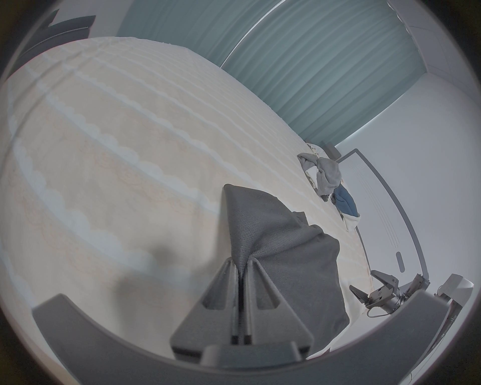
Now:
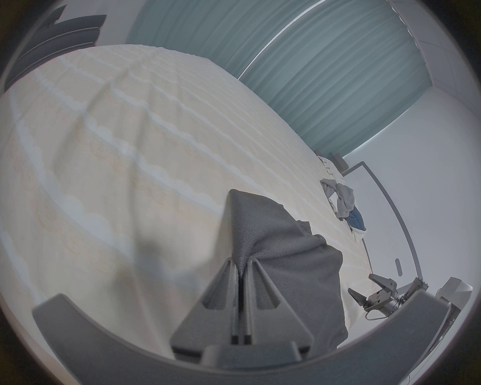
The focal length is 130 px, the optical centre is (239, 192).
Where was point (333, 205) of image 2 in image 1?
[311, 180]
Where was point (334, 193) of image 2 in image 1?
[314, 167]
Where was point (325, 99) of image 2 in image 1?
[312, 84]
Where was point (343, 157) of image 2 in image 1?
[335, 146]
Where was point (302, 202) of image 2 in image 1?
[235, 148]
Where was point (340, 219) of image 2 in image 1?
[324, 198]
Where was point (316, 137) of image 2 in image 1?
[305, 125]
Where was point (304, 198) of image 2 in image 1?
[247, 148]
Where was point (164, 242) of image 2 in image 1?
moved
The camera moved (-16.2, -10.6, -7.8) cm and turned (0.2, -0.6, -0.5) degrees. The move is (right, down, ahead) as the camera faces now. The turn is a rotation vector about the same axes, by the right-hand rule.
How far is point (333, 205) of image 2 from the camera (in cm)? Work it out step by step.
In image 1: (311, 180)
Lens distortion: too large to triangulate
Estimated depth ≈ 53.8 cm
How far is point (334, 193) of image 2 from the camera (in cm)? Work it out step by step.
In image 1: (314, 167)
Lens distortion: too large to triangulate
Estimated depth ≈ 56.5 cm
